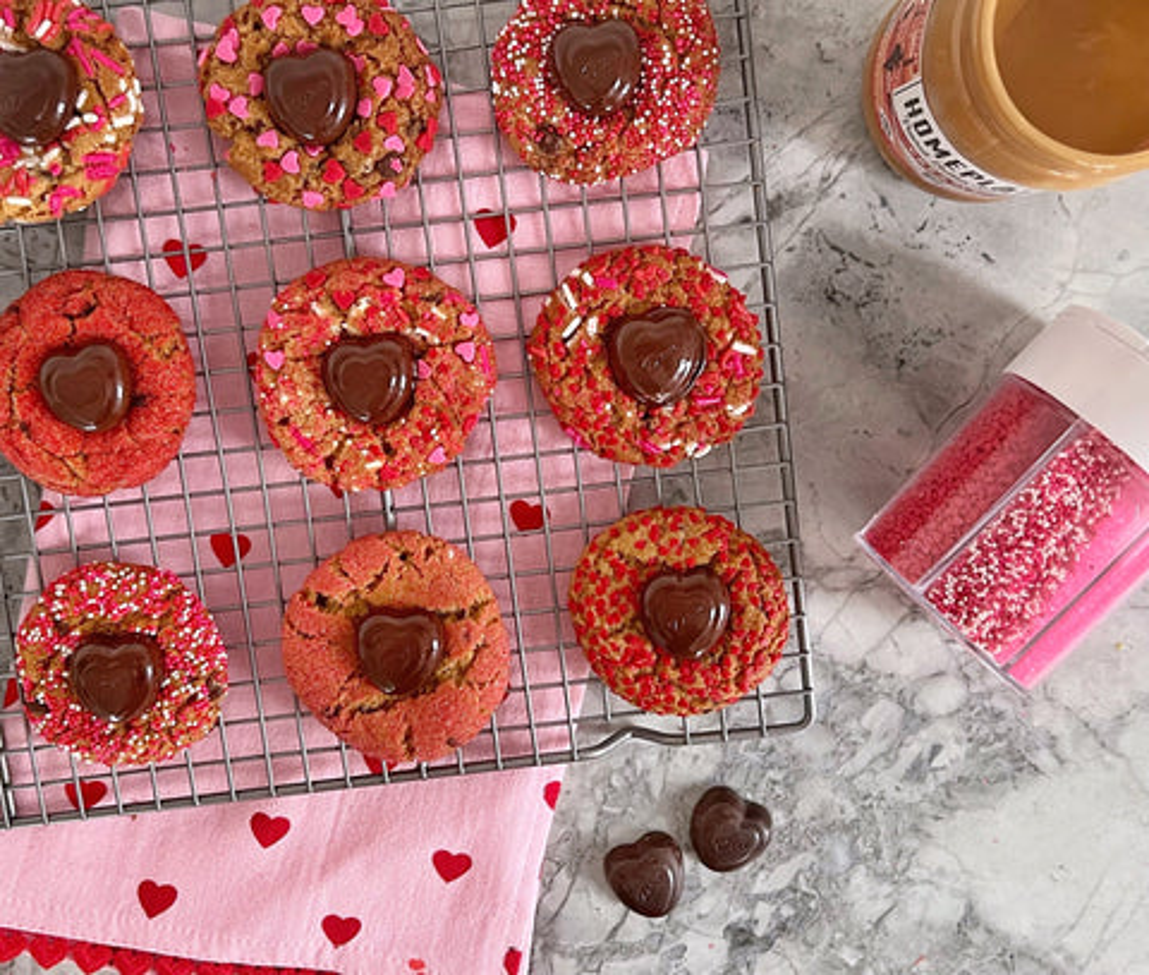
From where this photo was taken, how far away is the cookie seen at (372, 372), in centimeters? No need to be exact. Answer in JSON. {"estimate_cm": 49}
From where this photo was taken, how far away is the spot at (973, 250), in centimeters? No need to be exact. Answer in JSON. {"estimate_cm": 53}
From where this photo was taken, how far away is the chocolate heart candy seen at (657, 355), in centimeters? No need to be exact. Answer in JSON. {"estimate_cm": 49}
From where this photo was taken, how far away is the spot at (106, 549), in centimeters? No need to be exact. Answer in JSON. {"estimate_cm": 52}
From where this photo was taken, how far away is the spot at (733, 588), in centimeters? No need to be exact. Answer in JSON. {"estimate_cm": 50}
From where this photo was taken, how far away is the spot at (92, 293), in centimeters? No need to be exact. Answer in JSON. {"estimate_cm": 50}
